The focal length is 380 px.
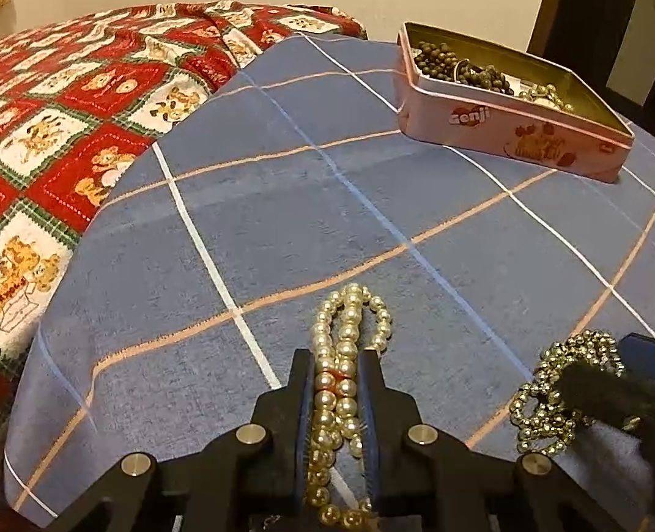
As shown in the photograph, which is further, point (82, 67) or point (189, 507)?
point (82, 67)

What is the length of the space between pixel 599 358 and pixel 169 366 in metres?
0.18

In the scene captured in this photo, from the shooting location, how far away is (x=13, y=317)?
14.5cm

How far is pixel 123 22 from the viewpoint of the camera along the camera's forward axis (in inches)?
19.59

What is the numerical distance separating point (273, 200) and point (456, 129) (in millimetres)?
140

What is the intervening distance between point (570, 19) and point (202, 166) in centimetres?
303.6

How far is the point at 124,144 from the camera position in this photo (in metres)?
0.23

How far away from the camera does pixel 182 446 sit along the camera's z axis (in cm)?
10.3

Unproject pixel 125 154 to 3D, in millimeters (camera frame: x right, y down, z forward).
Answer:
(-141, -78, 228)

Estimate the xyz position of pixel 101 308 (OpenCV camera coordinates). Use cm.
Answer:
(-9.0, 1.7, 13.1)

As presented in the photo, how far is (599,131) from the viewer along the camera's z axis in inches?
8.48

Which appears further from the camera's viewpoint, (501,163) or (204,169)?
(501,163)

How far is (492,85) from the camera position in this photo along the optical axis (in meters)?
0.24

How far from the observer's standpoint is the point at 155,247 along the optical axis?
154 mm

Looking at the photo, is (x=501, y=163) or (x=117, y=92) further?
(x=117, y=92)

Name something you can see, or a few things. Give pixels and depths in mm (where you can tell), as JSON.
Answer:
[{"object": "cream pearl necklace", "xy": [350, 326]}, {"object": "pink tin", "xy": [506, 131], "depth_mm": 230}, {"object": "blue checked cloth", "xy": [267, 210], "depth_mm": 180}]

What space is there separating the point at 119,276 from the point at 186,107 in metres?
0.19

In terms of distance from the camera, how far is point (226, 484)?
0.06 m
